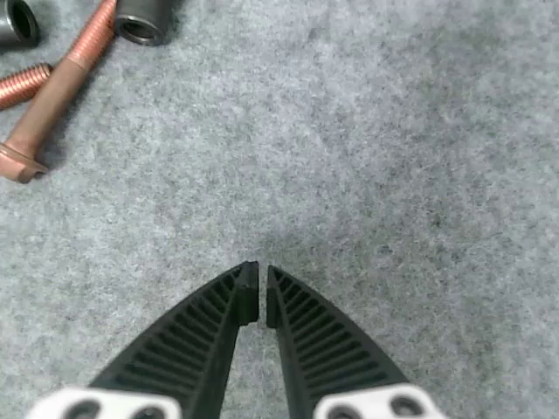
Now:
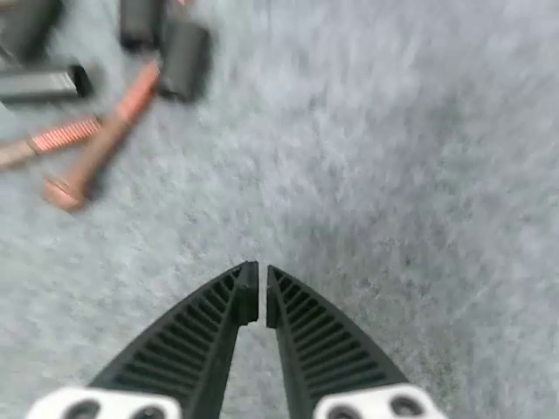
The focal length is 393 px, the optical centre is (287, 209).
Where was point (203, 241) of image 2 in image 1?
[185, 209]
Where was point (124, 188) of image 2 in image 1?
[87, 149]
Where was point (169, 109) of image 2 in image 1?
[135, 50]
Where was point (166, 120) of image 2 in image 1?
[132, 64]
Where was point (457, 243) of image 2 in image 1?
[496, 198]
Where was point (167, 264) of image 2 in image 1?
[144, 238]
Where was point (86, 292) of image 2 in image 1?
[50, 276]
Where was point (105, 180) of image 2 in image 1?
[62, 140]
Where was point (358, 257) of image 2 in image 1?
[375, 220]
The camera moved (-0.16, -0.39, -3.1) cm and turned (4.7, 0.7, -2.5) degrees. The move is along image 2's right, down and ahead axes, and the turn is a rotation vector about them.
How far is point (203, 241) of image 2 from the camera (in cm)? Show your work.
In image 1: (185, 209)
Lens distortion: small
Corrected for the turn = (185, 209) rotated by (-4.7, -0.7, 2.5) degrees = (179, 237)
Parallax in x = 179 - 203 = -24 px
Pixels from centre = 179 - 287 = -108 px
Depth = (focal length * move right - pixels from centre * move ahead) / parallax = (393 * (-0.16) - (-108) * (-3.1)) / (-24) = (-62.88 - 334.8) / (-24) = -397.68 / (-24) = 16.6 cm
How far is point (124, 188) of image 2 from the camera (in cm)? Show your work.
In image 1: (87, 149)
Lens distortion: small
Corrected for the turn = (87, 149) rotated by (-4.7, -0.7, 2.5) degrees = (85, 173)
Parallax in x = 85 - 124 = -39 px
Pixels from centre = 85 - 287 = -202 px
Depth = (focal length * move right - pixels from centre * move ahead) / parallax = (393 * (-0.16) - (-202) * (-3.1)) / (-39) = (-62.88 - 626.2) / (-39) = -689.08 / (-39) = 17.7 cm
